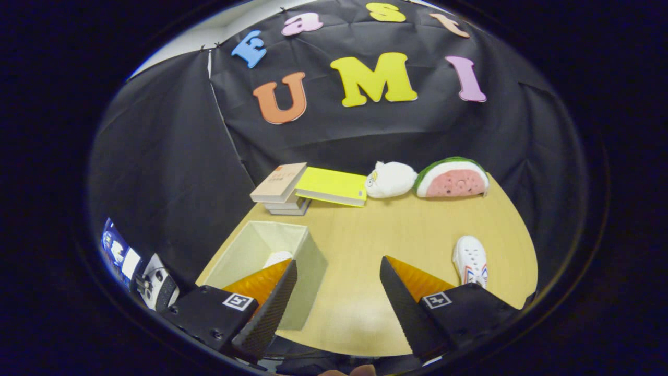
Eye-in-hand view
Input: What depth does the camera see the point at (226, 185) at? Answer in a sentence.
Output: In camera coordinates, the point at (226, 185) has a depth of 91.5 centimeters.
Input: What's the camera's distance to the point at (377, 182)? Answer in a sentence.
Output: From the viewpoint of this photo, the point at (377, 182) is 59.0 centimeters away.
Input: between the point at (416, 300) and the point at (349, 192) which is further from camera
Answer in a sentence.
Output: Of the point at (416, 300) and the point at (349, 192), the one with the larger depth is the point at (349, 192).
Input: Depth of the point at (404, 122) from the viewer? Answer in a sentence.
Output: As far as I can tell, the point at (404, 122) is 68.9 centimeters from the camera.
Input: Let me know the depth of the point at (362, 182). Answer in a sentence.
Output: From the viewpoint of this photo, the point at (362, 182) is 67.1 centimeters away.
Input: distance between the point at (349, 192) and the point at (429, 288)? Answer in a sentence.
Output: The distance from the point at (349, 192) to the point at (429, 288) is 53.8 centimeters.
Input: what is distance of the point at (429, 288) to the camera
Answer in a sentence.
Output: The picture puts the point at (429, 288) at a depth of 8.1 centimeters.
